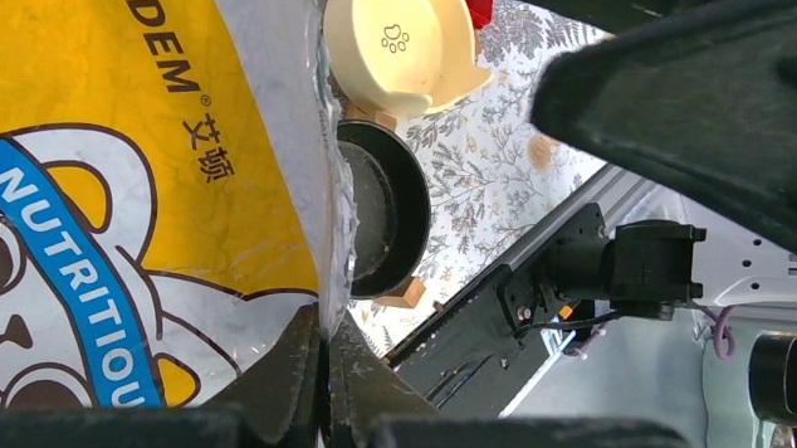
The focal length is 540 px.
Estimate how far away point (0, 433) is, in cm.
3.4
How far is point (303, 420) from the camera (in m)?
0.077
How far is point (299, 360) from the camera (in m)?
0.102
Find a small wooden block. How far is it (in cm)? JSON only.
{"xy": [405, 297], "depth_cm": 41.0}
